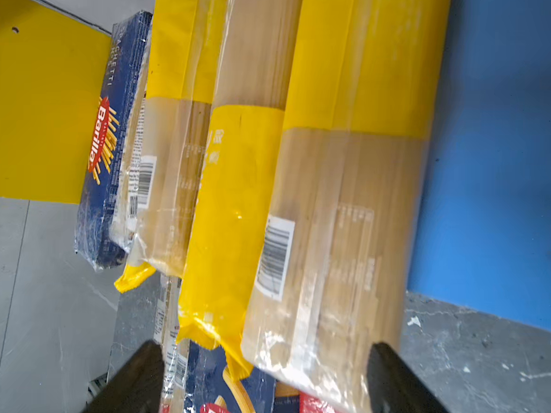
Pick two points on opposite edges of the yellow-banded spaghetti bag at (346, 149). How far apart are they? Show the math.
Real size ≈ 7.3 cm
Endpoints: (282, 139), (425, 163)
Apparent size = √((425 − 282)² + (163 − 139)²) = 145 px
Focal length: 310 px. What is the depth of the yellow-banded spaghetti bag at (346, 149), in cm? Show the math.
Distance from the camera = focal length × real size ÷ apparent size = 310 × 7.3 ÷ 145 = 15.6 cm
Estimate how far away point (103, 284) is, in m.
0.74
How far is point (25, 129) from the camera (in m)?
0.34
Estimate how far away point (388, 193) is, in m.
0.14
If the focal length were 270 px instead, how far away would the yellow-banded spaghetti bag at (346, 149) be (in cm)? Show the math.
Distance from the camera = focal length × real size ÷ apparent size = 270 × 7.3 ÷ 145 = 13.6 cm
